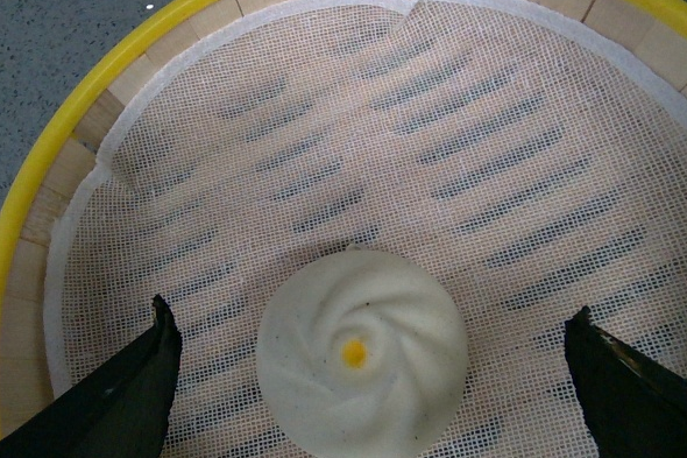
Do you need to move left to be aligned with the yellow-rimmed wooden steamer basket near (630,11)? No
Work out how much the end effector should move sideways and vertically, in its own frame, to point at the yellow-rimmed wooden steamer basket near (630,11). Right 77mm, up 60mm
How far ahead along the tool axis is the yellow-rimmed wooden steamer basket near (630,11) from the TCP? 66mm
